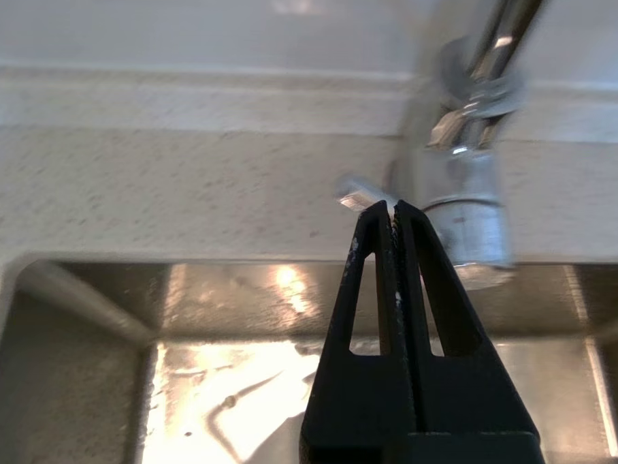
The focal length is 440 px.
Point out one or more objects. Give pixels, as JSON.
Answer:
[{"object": "thin lever", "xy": [356, 194]}]

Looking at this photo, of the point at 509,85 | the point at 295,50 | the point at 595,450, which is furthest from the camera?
the point at 595,450

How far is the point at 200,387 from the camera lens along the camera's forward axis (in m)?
0.446

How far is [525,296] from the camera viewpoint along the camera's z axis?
12.89 inches

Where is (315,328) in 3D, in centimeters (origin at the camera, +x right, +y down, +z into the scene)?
(0.7, 9.1, 41.8)

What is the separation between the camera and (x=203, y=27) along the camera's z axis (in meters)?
0.254

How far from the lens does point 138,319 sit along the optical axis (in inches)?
15.69

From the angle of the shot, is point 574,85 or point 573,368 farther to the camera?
point 573,368

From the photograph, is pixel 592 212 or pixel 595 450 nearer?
pixel 592 212

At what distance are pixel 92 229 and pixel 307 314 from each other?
0.174 meters

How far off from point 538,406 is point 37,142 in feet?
1.569

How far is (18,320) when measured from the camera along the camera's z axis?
0.284m

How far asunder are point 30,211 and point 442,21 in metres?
0.273

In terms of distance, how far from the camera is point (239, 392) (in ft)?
1.450

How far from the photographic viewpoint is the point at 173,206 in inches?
11.50

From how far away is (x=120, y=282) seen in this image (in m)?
0.319

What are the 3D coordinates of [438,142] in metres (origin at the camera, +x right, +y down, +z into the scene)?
(0.065, -0.045, 0.216)

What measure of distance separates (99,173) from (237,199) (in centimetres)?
9.2
